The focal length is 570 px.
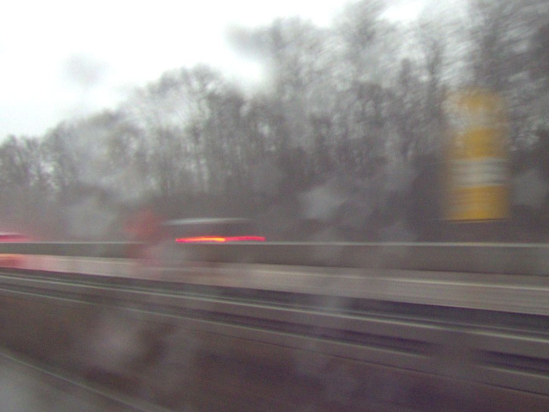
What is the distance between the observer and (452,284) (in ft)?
11.9

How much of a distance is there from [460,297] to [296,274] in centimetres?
152

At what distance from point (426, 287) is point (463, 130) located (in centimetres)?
1677

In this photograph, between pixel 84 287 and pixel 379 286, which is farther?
pixel 84 287

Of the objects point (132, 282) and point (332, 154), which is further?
point (332, 154)

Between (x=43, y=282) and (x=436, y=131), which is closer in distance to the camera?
(x=43, y=282)

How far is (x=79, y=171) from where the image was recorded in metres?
3.99

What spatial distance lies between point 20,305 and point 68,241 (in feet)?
13.1

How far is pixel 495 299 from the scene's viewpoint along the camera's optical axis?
3461mm

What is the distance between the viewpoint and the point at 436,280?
12.3 ft

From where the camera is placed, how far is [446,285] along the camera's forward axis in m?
3.67

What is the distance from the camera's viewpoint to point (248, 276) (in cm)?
518

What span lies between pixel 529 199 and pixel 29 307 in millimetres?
10318

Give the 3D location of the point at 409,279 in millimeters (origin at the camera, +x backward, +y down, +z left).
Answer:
(-3843, 491, -935)

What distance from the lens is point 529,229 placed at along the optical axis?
3334 mm

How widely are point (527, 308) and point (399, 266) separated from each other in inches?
35.8

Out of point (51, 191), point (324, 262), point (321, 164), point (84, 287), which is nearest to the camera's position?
point (51, 191)

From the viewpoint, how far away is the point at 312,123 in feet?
181

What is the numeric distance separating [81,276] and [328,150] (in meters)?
45.1

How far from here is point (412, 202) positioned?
3943 millimetres

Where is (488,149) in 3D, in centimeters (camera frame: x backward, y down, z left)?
(-2065, -208, -809)

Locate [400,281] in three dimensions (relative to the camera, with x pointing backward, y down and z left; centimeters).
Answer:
(-403, 53, -91)

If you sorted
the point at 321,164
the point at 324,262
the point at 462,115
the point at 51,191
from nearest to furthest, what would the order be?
1. the point at 51,191
2. the point at 324,262
3. the point at 462,115
4. the point at 321,164
